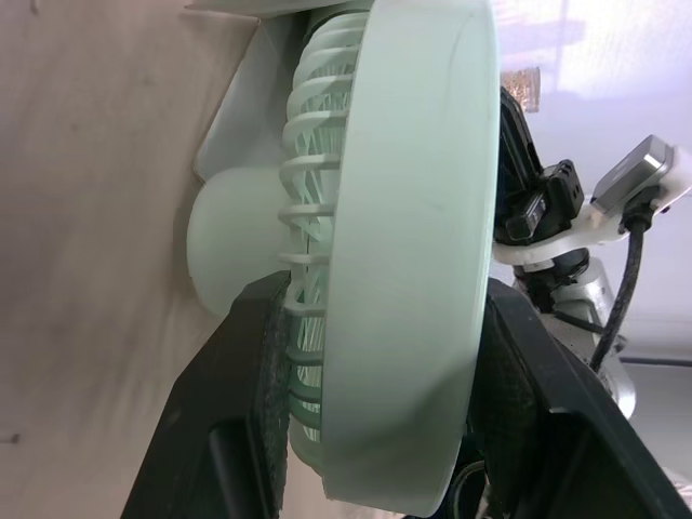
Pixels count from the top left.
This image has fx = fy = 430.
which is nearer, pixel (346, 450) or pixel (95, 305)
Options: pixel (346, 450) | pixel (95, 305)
pixel (346, 450)
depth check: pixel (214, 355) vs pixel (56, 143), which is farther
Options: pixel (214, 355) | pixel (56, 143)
pixel (56, 143)
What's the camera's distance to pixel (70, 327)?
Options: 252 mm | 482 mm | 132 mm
132 mm
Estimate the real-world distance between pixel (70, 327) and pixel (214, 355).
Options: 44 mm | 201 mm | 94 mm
94 mm
